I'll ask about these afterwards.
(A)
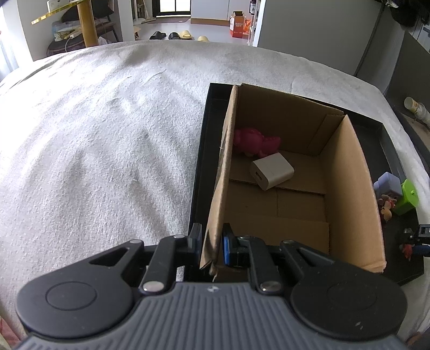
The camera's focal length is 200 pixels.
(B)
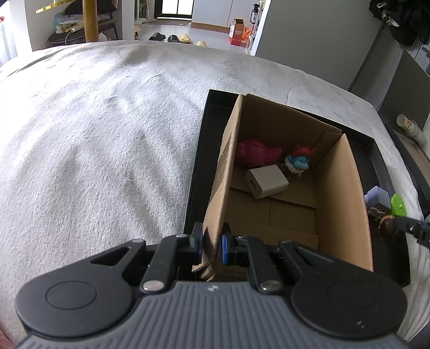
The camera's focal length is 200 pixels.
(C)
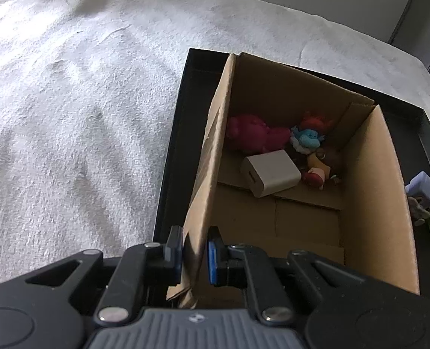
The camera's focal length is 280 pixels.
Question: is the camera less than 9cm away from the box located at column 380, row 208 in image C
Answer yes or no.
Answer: no

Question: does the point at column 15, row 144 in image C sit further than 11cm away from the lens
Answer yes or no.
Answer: yes

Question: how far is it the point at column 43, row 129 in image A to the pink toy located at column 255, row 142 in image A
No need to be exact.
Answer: about 45cm

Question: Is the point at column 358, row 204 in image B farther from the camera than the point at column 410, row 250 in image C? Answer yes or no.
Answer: yes

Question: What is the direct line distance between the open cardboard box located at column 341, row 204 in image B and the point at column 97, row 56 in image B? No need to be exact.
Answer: about 78cm

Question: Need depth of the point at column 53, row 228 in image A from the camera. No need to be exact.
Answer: about 22cm

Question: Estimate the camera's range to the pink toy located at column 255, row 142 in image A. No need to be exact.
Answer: about 25cm

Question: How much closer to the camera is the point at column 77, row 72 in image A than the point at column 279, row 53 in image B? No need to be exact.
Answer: 88cm

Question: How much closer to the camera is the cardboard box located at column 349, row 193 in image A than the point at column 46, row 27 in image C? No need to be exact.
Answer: 24cm

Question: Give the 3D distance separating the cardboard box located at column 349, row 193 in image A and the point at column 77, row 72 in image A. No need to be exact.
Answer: about 77cm

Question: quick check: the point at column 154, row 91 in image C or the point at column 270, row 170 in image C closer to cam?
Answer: the point at column 270, row 170 in image C

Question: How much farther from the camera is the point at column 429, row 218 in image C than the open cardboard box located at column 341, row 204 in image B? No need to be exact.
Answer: 9cm

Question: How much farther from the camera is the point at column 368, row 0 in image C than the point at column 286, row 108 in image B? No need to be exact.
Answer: 105cm

